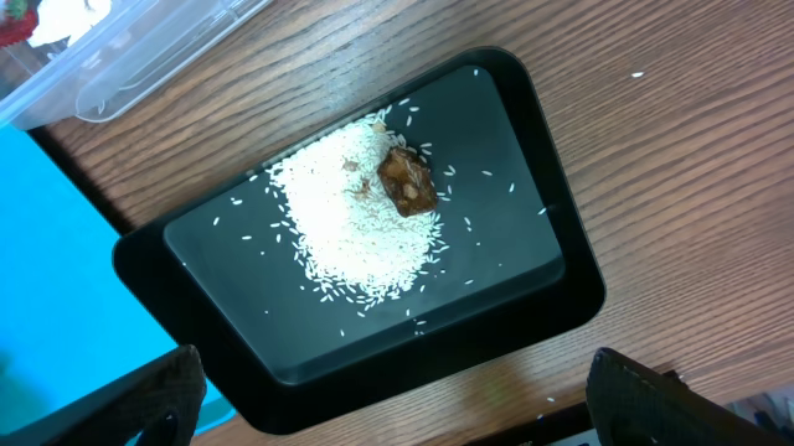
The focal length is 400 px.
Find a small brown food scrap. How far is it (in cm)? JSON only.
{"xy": [403, 172], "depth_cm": 24.2}
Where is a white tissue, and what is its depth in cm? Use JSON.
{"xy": [62, 24], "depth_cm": 21.5}
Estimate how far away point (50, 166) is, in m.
0.263
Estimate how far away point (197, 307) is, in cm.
29.4
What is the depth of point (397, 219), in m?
0.272
